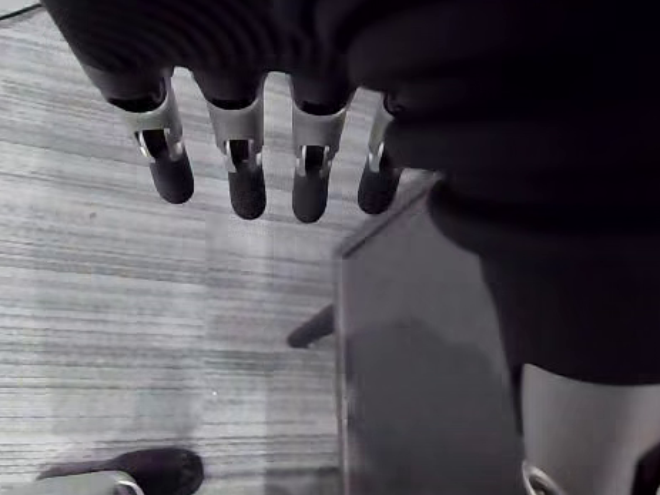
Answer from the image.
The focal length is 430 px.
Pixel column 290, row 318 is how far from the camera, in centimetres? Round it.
About 67 centimetres from the camera.
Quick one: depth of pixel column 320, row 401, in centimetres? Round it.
Close to 65 centimetres.
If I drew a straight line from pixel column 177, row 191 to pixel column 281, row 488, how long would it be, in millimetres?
That's roughly 564 millimetres.
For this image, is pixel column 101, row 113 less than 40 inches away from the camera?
yes
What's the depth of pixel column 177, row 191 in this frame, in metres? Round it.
0.17 metres or so.
